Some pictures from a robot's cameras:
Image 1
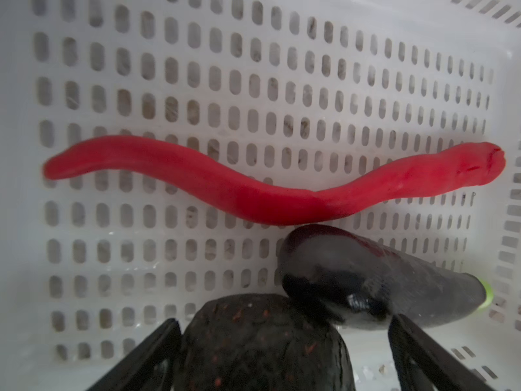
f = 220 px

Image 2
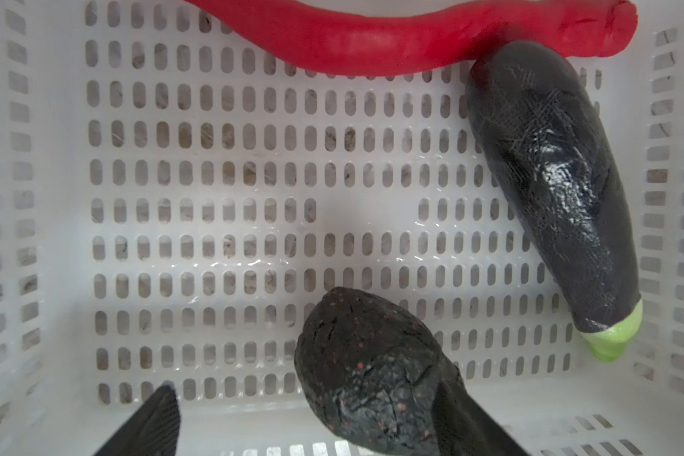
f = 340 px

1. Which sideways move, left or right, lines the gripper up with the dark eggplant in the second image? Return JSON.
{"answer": "right"}
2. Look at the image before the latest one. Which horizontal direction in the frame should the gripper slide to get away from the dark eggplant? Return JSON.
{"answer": "left"}
